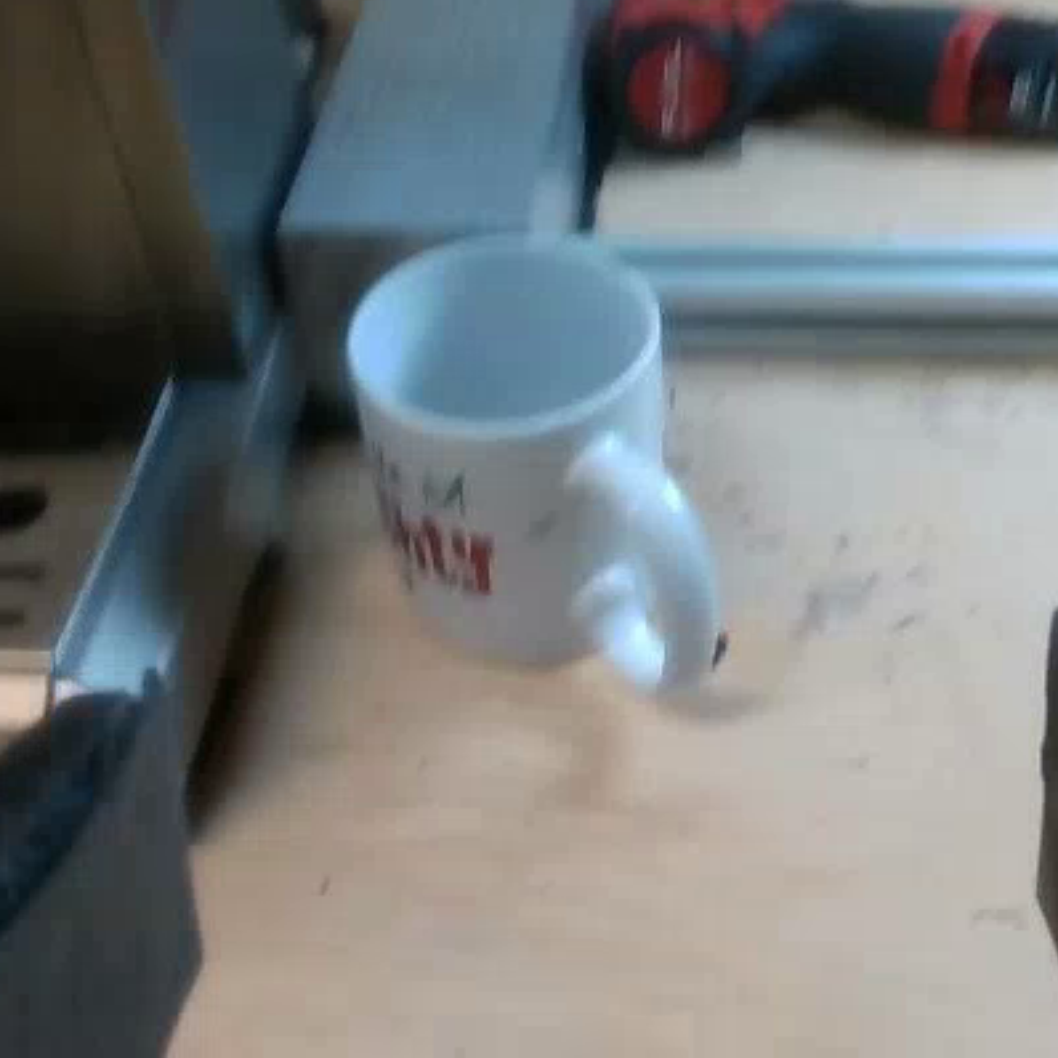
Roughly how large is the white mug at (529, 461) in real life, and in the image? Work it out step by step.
Real size ~ 11.6 cm
Endpoints: (483, 240), (571, 656)
Apparent size = sqrt((571 - 483)**2 + (656 - 240)**2) = 425 px
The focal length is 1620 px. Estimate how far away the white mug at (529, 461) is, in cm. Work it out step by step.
Distance = focal length * real size / apparent size = 1620 * 11.6 / 425 = 44.2 cm
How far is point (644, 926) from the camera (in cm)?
38.7
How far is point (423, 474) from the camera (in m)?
0.398
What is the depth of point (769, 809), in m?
0.409
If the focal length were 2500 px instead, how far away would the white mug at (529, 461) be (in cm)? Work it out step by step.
Distance = focal length * real size / apparent size = 2500 * 11.6 / 425 = 68.2 cm
